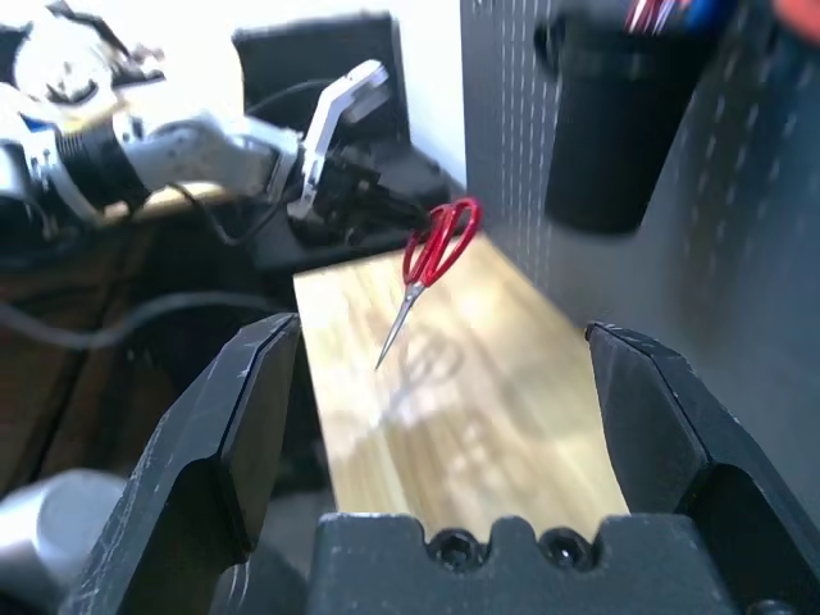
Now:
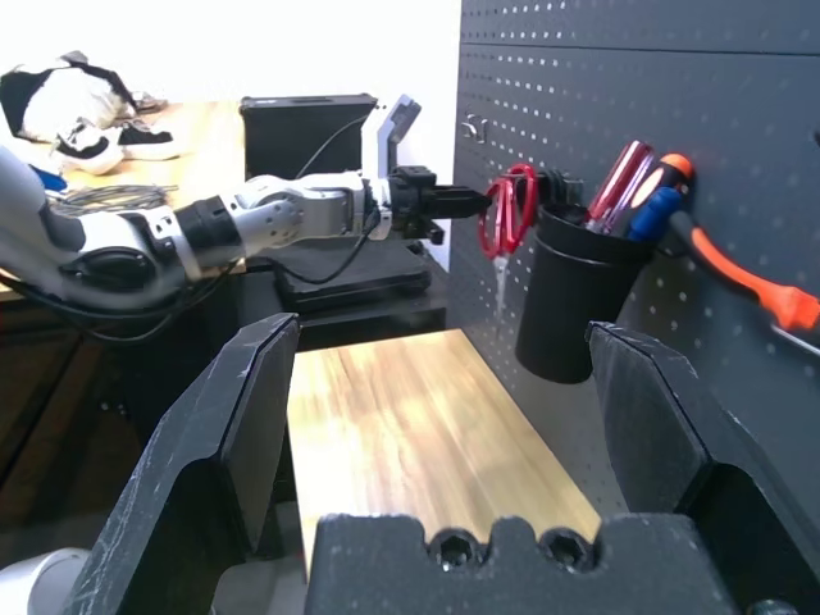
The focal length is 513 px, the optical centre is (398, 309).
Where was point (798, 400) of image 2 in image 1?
out of view
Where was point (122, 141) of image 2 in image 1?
[113, 84]
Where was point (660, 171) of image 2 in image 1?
out of view
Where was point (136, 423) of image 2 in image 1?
[162, 368]
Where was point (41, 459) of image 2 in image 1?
[83, 414]
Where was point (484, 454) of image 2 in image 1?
[519, 354]
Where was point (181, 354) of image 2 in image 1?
[195, 291]
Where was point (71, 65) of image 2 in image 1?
[53, 13]
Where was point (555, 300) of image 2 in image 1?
[589, 130]
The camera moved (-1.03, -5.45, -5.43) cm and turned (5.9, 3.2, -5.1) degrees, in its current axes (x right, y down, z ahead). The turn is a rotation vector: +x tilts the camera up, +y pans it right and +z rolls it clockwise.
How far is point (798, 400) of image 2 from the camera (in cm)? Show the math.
Match in image 1: out of view, so can't triangulate
Depth: about 29.5 cm
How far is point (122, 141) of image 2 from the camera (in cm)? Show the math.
Match in image 1: (113, 84)
Lens distortion: small
Without the rotation = (113, 84) rotated by (-5.9, -3.2, 5.1) degrees = (106, 113)
Shift in y = 113 - 141 = -28 px
Pixels from centre = 113 - 309 = -196 px
Depth = (focal length * move down - pixels from centre * move ahead) / shift = (513 * (-5.45) - (-196) * (-5.43)) / (-28) = (-2795.85 - 1064.28) / (-28) = -3860.13 / (-28) = 137.9 cm
